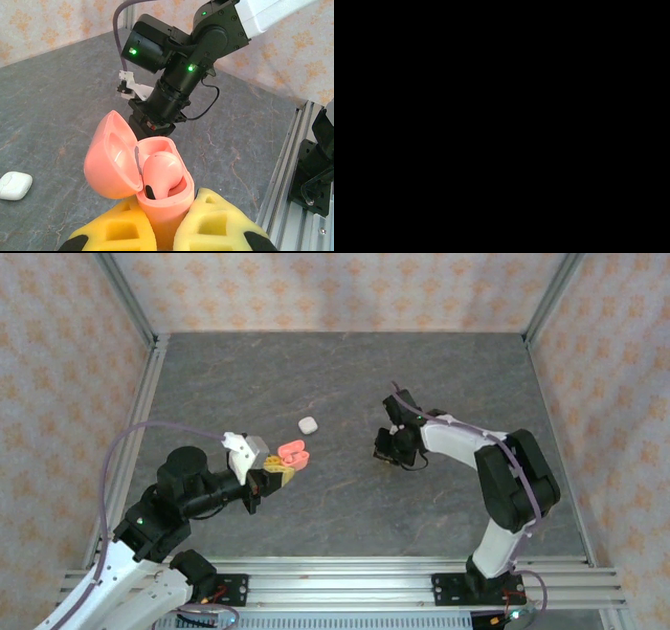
Q1. Give me the depth of the pink case at (112,162). (in cm)
A1. Approximately 7 cm

Q2. Checking: how far is the spot at (110,30) from my camera right now in cm?
A2. Approximately 87 cm

Q3. What distance separates the spot at (165,224) from the camera in cm?
A3. Approximately 8 cm

Q4. Which of the two, the spot at (303,180) or the spot at (244,78), is further from the camera?
A4. The spot at (244,78)

Q5. How far is the spot at (309,172) from me, looking through this camera in cm?
A5. Approximately 46 cm

Q6. How far apart, point to point, are the pink case at (112,162) and the spot at (309,172) in cm?
A6. Approximately 51 cm

Q7. The spot at (64,60) to the spot at (303,180), how far in cm?
A7. Approximately 69 cm

Q8. Say which is more distant from the camera: the spot at (64,60) or the spot at (330,140).
A8. The spot at (64,60)

